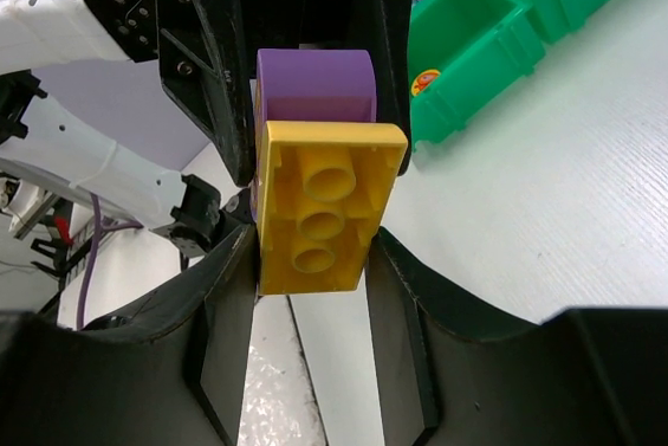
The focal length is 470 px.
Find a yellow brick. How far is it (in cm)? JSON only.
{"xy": [326, 172], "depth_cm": 11.8}
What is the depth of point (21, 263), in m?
2.640
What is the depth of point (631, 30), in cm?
43.1
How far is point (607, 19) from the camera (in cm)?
45.3
